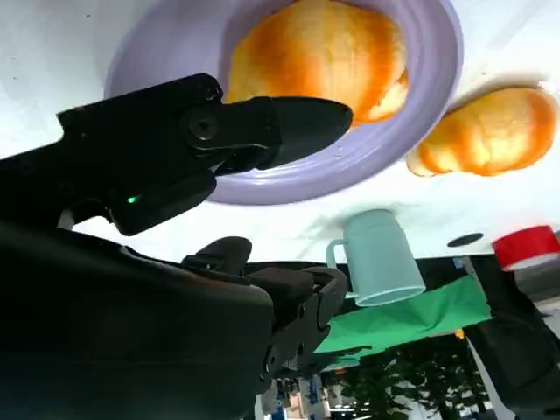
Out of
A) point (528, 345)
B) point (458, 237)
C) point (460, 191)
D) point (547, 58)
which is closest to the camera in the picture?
point (547, 58)

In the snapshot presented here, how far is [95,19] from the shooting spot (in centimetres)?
15.6

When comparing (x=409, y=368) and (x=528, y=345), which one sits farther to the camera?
(x=409, y=368)

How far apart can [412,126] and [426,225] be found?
268 millimetres

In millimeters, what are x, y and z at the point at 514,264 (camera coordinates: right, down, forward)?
(384, 84, 558)

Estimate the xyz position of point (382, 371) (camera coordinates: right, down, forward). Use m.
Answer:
(1.098, 1.695, 3.655)

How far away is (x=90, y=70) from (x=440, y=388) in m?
4.129

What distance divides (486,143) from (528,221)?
367 millimetres

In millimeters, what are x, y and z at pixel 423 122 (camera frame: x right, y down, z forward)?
(95, -61, 226)

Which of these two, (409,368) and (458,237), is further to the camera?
(409,368)

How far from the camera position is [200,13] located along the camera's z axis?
0.158 meters

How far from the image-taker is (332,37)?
145mm

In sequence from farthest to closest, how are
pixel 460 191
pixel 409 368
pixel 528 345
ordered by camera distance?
pixel 409 368 > pixel 528 345 > pixel 460 191

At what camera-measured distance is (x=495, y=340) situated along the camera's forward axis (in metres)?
1.035

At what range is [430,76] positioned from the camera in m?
0.204

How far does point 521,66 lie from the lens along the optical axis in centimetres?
22.6

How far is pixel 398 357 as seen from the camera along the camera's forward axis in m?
3.659

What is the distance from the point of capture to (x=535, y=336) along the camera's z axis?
3.288 feet

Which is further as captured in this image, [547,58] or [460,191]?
[460,191]

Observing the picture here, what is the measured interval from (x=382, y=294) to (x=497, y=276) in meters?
0.921

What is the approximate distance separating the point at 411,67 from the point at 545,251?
479mm

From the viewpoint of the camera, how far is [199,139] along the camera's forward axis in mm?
76

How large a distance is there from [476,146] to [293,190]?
138 mm
